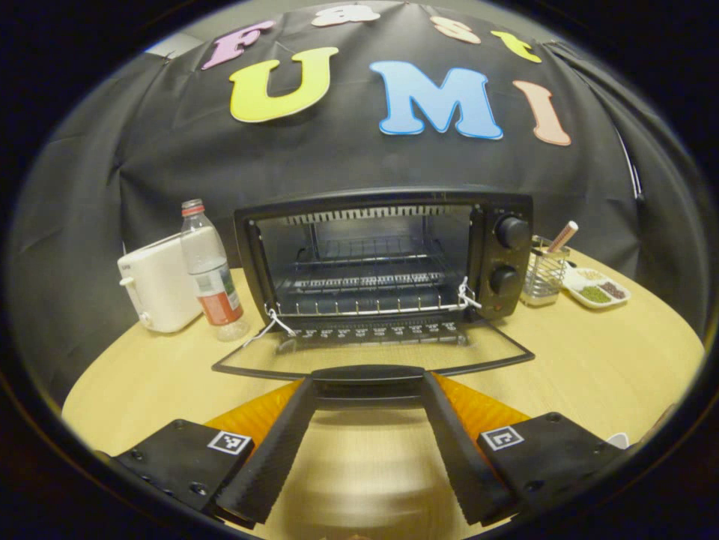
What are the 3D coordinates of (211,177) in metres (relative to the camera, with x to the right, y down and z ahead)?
(-0.398, -0.285, 0.512)

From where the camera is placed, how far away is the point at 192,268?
0.814 feet

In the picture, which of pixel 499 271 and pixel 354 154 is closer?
pixel 499 271

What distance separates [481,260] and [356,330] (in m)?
0.18

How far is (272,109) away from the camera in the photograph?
1.491 ft

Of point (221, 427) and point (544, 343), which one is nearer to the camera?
point (221, 427)

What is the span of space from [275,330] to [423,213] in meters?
0.24

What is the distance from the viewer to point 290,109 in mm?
458

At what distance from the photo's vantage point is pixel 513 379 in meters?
0.18

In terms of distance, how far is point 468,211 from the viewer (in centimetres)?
21.9

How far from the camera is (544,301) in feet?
0.91

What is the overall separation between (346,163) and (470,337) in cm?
49.7

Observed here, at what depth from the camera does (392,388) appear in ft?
0.44

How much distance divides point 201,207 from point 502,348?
1.345 feet

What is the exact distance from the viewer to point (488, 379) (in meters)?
0.19

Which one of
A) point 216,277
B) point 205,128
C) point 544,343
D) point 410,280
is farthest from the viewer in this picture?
point 205,128

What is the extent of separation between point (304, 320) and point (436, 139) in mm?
551

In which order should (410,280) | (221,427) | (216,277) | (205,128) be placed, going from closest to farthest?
(221,427), (216,277), (410,280), (205,128)

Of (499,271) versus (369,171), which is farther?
(369,171)

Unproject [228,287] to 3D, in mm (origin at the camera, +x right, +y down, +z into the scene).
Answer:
(-174, 26, 282)

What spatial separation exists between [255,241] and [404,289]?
207 millimetres

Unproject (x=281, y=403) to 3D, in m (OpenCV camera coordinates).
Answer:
(-0.042, 0.081, 0.106)

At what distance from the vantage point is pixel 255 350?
28.0 cm
